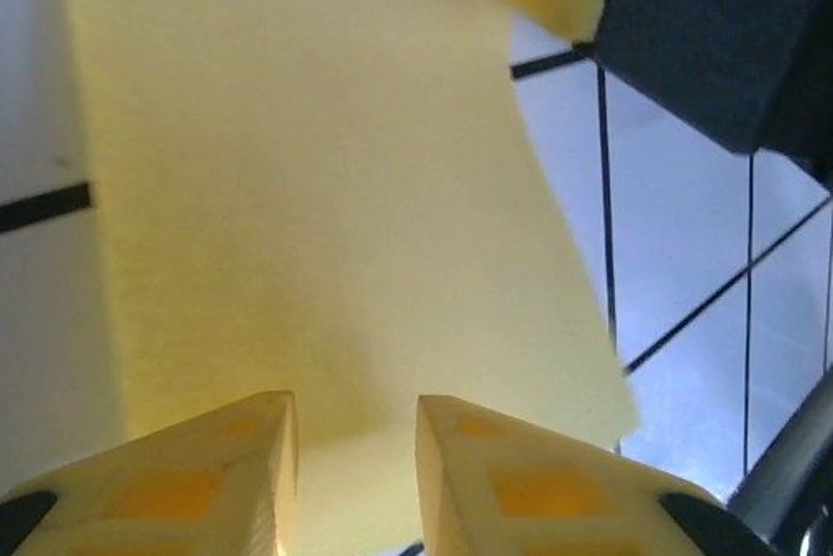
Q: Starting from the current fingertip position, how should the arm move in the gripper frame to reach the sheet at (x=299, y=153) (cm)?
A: Left by 1.0 cm, up by 2.7 cm and forward by 3.7 cm.
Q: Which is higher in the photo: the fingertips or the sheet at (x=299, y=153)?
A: The sheet at (x=299, y=153).
